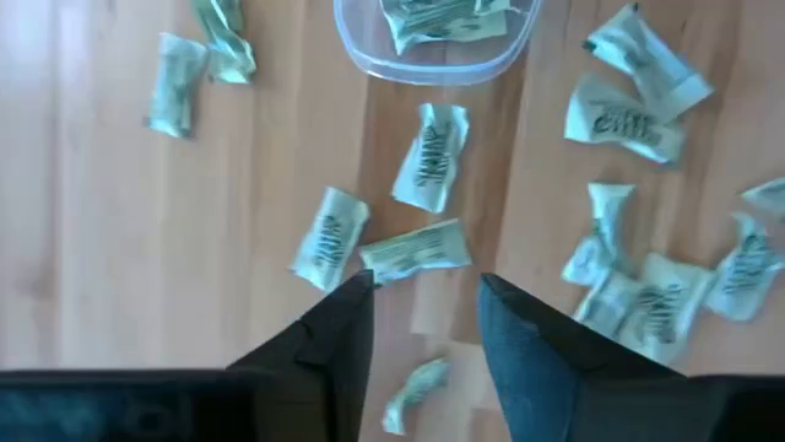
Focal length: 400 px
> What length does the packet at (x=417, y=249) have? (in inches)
2.4 inches
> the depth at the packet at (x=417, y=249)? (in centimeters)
23.4 centimeters
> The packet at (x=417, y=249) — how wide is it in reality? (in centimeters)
2.4 centimeters
